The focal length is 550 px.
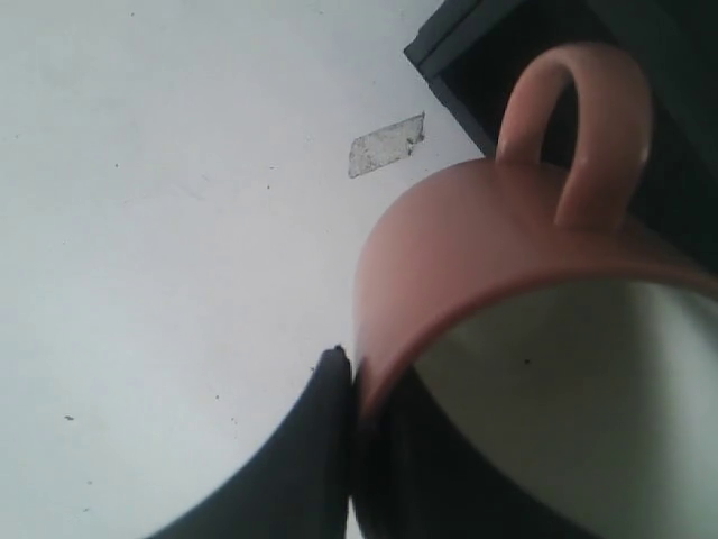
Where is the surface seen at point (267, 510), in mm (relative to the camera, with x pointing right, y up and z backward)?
(-10, -31, -64)

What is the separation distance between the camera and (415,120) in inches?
12.72

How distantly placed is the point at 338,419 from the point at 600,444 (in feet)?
0.292

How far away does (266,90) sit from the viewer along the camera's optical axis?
1.024 feet

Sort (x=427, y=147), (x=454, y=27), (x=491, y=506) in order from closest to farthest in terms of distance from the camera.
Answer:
(x=491, y=506) < (x=454, y=27) < (x=427, y=147)

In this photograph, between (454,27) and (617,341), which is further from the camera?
(454,27)

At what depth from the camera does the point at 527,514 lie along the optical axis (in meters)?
0.063

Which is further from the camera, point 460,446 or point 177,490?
point 177,490

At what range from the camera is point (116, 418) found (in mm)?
307

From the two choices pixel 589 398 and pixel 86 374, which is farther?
pixel 86 374

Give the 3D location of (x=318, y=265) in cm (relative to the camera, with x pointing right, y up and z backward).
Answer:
(-2.3, -1.2, -31.8)

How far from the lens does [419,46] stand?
0.997 ft

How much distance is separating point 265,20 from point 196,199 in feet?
0.351

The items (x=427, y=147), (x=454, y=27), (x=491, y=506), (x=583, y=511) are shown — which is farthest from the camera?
(x=427, y=147)

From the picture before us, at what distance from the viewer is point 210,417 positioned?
313mm

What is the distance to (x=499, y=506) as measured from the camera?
0.065m

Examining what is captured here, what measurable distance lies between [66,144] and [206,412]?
0.165 meters

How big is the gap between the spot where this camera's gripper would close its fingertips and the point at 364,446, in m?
0.026

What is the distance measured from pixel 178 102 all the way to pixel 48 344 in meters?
0.149

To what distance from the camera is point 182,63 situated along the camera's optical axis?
0.306 metres

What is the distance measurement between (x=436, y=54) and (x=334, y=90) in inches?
2.37

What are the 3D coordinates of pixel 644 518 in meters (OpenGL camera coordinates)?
(0.066, -0.063, -0.129)

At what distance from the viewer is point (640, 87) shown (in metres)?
0.095

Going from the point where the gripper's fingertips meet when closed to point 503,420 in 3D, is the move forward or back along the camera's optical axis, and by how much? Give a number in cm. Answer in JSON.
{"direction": "forward", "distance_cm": 3.5}

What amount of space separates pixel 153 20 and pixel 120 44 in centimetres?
2.2

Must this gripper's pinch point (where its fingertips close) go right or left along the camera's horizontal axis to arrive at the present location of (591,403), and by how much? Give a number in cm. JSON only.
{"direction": "right", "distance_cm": 6.1}

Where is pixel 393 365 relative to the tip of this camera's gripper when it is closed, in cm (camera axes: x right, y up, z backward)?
(0.4, 1.1, 2.6)
